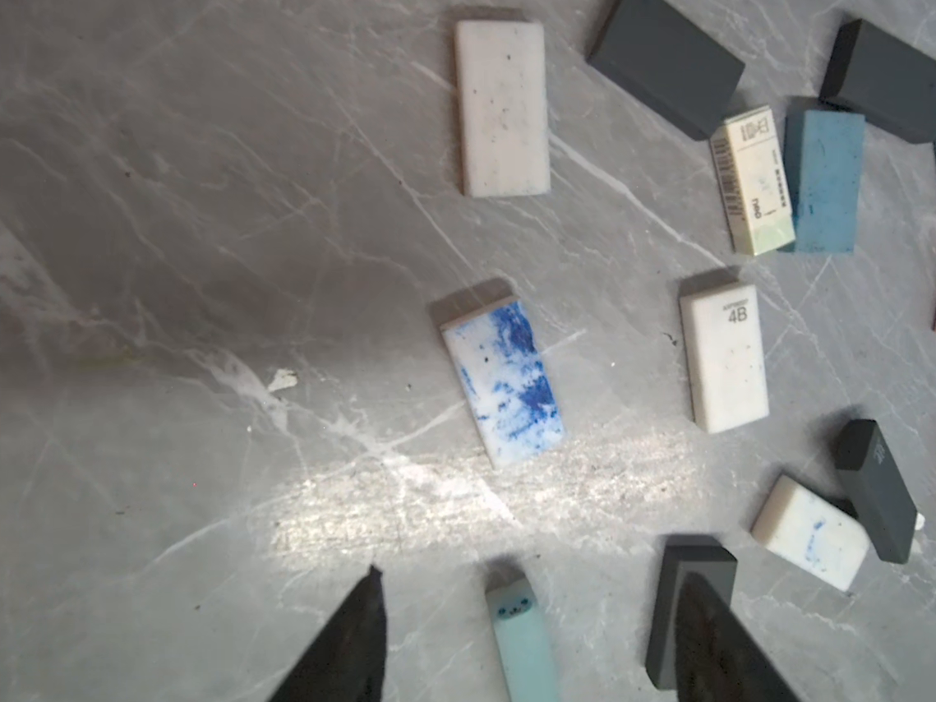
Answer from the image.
Q: To point the jaws dead-on at the pale eraser at (500, 56), how much should they move horizontally and vertically in the end effector's frame in metres?
A: left: 0.010, then up: 0.074
Q: Suppose you drive the end effector forward by 0.05 m. Would you still come up short of the pale eraser at (500, 56)?
A: Yes
